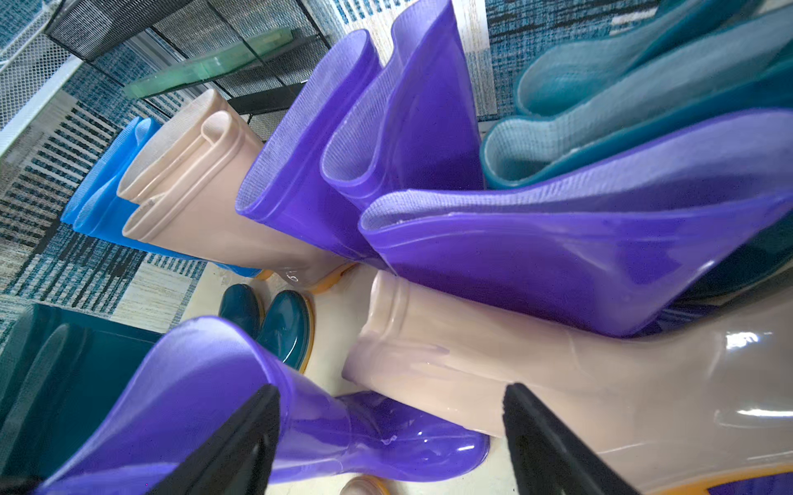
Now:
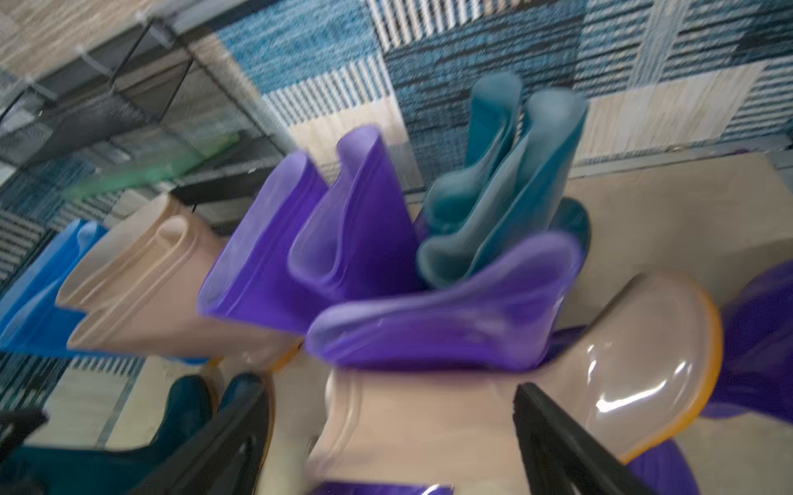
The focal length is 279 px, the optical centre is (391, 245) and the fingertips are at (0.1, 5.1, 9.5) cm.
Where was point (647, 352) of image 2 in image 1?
out of view
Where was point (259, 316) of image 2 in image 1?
[298, 226]
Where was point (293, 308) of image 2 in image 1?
[337, 226]
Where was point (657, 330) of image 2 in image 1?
out of view
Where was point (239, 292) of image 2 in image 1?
[279, 196]
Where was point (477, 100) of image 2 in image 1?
out of view
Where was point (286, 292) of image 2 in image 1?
[327, 205]
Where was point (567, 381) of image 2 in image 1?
[678, 366]
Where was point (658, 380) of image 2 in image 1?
out of view
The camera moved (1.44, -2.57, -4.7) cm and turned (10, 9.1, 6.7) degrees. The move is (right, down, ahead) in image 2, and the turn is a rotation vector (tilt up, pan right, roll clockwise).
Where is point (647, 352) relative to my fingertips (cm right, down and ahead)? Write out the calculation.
In image 1: out of view, so can't triangulate
Estimated depth ≈ 20.9 cm
Right of the camera ≈ 19.2 cm
Down from the camera ≈ 7.5 cm
From the fingertips = (right, down, depth) − fingertips = (19.2, 7.5, 20.9) − (0.1, 5.1, 9.5) = (19.1, 2.4, 11.4) cm
Between the fingers? no
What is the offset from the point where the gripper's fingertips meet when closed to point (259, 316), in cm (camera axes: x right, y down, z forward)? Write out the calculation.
In image 1: (298, 226)
Lens distortion: small, but non-square pixels can throw off triangulation
Estimated depth ≈ 27.0 cm
Right of the camera ≈ -12.9 cm
Down from the camera ≈ 6.4 cm
From the fingertips = (right, down, depth) − fingertips = (-12.9, 6.4, 27.0) − (0.1, 5.1, 9.5) = (-13.0, 1.3, 17.5) cm
Between the fingers? no
